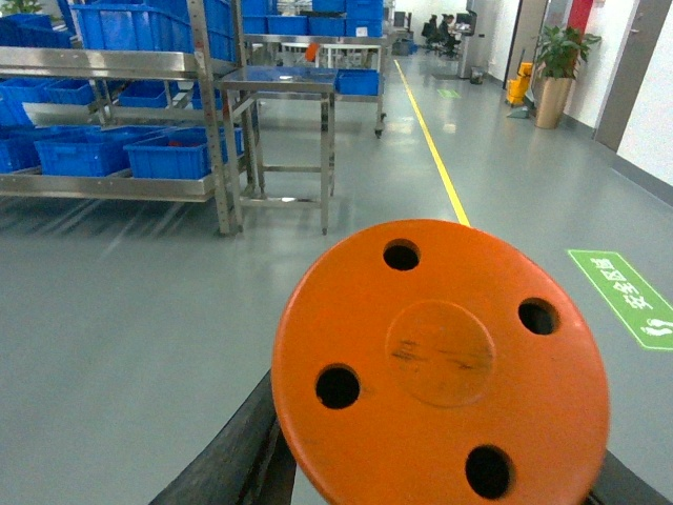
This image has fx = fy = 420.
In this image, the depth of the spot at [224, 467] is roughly 0.07 m.
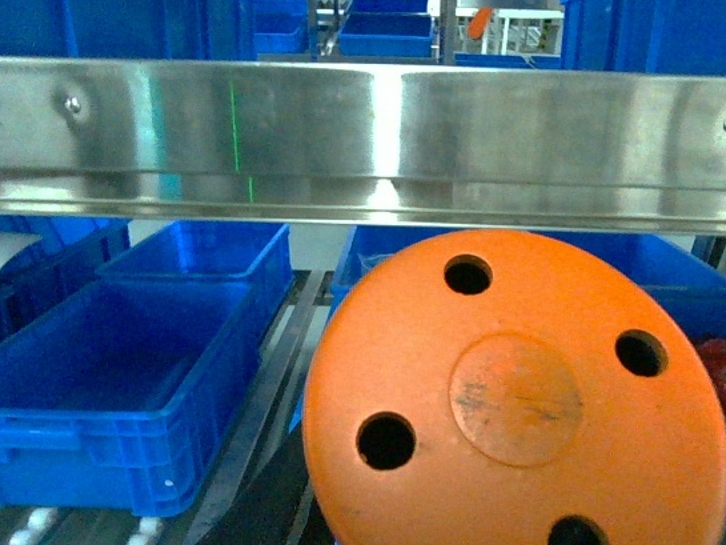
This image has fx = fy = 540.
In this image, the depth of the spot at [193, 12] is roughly 0.73 m.
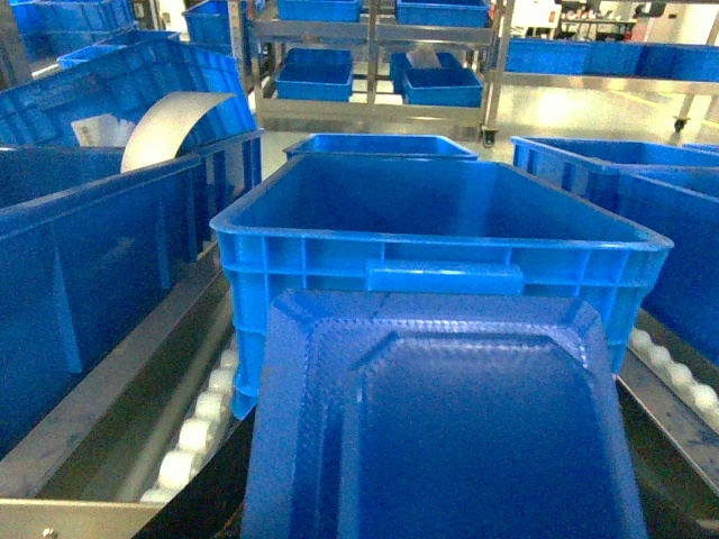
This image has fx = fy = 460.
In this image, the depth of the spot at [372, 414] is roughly 0.07 m.
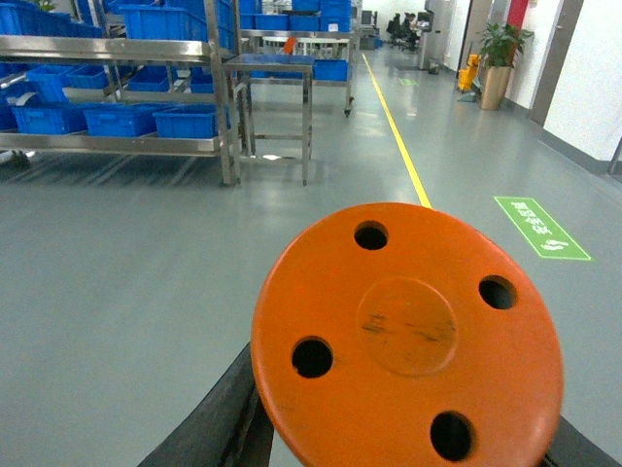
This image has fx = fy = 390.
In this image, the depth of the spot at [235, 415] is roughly 0.07 m.
